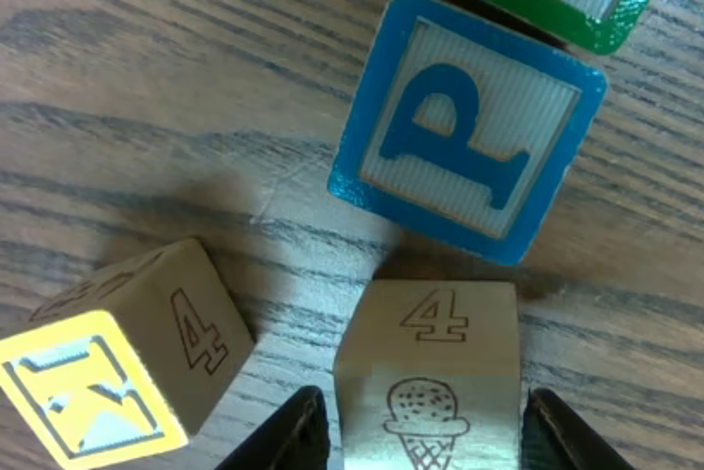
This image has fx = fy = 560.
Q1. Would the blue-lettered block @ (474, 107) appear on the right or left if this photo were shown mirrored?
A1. Left

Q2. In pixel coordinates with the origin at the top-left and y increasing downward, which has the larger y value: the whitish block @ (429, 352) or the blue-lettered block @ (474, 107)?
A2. The whitish block

